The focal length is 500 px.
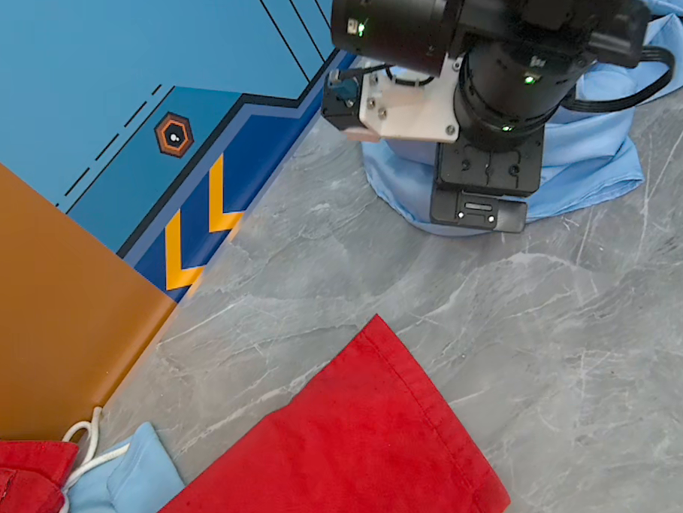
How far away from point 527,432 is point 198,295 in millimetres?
385

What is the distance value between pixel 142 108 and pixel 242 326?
24.1cm

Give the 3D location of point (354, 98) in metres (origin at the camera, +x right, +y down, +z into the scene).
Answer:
(0.009, -0.101, 0.348)

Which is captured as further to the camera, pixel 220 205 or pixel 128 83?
pixel 220 205

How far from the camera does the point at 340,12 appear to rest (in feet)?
0.791

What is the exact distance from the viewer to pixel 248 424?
1.451ft

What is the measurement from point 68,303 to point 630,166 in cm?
54.4

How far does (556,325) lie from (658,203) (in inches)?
4.73

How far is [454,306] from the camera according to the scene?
40.9cm

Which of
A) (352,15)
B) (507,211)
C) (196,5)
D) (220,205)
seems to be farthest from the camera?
(220,205)

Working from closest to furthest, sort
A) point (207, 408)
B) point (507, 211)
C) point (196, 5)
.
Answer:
point (507, 211) → point (207, 408) → point (196, 5)

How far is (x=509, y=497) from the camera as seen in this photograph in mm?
312

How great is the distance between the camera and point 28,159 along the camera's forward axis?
0.483 metres

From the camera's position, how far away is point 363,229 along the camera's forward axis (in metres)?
0.512

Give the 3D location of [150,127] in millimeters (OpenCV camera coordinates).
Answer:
(-205, -129, 557)

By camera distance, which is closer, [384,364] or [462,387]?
[462,387]

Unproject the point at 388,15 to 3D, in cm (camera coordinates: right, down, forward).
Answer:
(2.3, -10.5, 23.7)

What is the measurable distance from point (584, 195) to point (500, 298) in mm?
107

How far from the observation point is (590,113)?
1.264 ft

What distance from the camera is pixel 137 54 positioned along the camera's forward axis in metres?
0.533

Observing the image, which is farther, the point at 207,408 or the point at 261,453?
the point at 207,408

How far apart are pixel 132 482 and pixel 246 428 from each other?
0.112 meters

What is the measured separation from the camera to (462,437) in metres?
0.344
